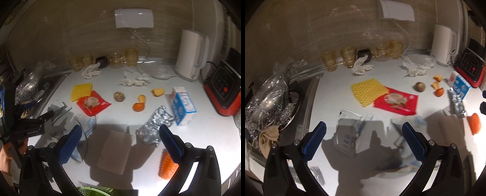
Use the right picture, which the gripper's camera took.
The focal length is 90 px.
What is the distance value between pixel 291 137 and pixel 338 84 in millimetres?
246

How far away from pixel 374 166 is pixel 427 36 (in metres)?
0.744

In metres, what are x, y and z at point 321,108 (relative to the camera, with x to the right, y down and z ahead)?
(-0.130, 0.031, 0.263)

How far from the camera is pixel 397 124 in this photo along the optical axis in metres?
0.201

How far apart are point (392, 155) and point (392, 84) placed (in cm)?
21.9

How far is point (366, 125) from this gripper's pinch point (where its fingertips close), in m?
0.085

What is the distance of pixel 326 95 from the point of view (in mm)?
300

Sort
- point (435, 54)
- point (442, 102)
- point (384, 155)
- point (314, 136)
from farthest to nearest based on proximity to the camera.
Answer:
point (435, 54) > point (442, 102) > point (384, 155) > point (314, 136)

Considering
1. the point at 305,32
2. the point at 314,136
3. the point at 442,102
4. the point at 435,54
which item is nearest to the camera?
the point at 314,136

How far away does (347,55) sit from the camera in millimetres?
367

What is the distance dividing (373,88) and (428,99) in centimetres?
17.8

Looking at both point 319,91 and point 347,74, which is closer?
point 319,91

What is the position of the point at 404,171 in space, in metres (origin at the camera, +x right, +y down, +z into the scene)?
(0.078, 0.141, 0.124)

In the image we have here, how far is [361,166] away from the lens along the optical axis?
0.478 ft

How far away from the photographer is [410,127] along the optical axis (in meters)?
0.095

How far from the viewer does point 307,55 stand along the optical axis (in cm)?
38.0

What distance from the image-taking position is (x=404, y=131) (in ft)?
0.334

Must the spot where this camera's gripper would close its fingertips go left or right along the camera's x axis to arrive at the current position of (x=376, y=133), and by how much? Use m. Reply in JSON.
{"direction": "right", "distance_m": 0.028}

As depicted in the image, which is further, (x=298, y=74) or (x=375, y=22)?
(x=298, y=74)

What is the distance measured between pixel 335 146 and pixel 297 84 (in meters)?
0.273

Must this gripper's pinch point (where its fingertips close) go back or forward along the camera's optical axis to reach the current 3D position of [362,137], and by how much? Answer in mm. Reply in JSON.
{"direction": "forward", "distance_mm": 59}

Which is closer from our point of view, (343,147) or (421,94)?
(343,147)

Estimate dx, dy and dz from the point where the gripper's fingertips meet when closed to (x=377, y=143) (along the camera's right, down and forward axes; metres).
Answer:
(0.029, 0.059, 0.046)

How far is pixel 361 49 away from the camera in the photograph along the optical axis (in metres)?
0.436

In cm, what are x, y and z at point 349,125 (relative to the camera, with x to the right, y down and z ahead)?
(-2.9, 5.2, 17.5)

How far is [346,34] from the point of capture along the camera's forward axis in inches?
14.41

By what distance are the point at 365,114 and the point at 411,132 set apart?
0.509 feet
